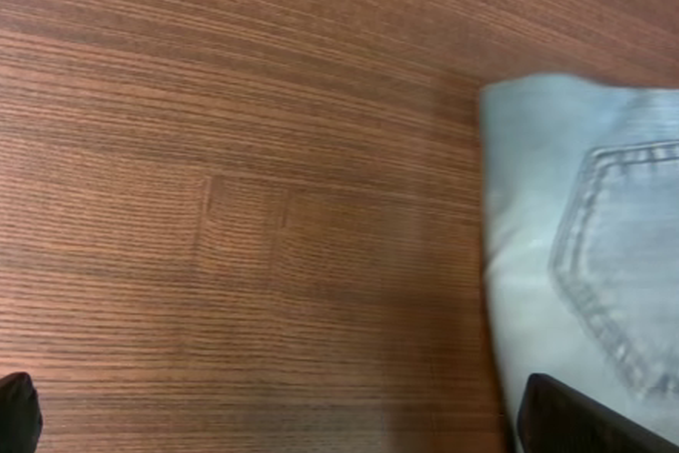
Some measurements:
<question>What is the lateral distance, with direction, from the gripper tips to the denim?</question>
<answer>206 millimeters to the right</answer>
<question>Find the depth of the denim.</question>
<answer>~294 millimeters</answer>
